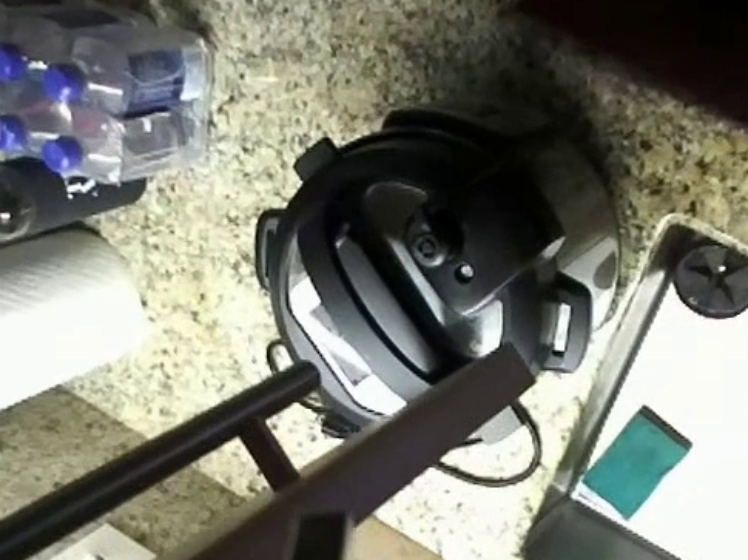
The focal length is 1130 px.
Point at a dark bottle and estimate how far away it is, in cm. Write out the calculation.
Pixel: (14, 201)
Edges: (27, 157), (45, 231)
Size in pixels = sqrt((45 - 27)**2 + (231 - 157)**2) = 76 px
Actual size ~ 7.1 cm
Distance from the camera = focal length * actual size / size in pixels = 1130 * 7.1 / 76 = 105.6 cm
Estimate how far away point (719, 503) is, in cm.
123.9
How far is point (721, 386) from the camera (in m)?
1.18
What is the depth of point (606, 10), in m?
0.94
